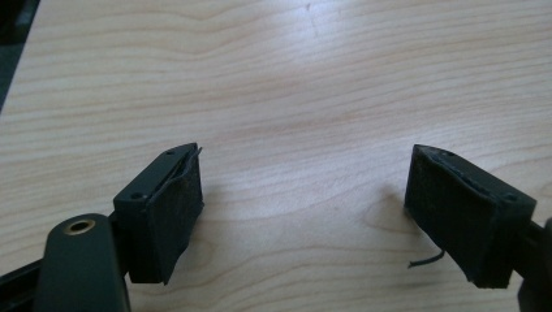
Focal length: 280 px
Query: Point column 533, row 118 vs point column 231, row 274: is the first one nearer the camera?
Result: no
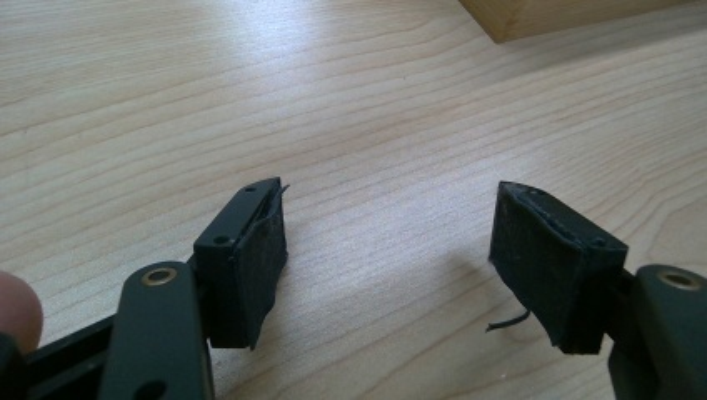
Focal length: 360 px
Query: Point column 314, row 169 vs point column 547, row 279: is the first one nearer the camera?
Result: no
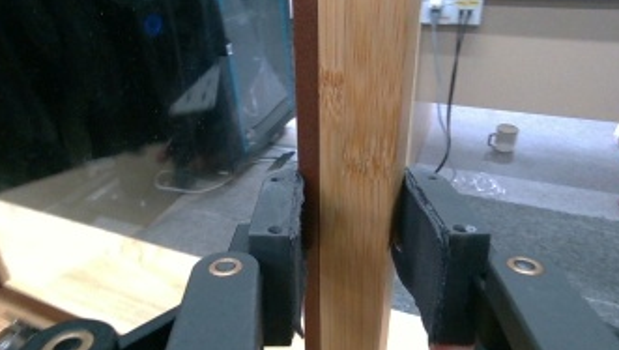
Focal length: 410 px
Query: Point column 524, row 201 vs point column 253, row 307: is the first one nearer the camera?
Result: no
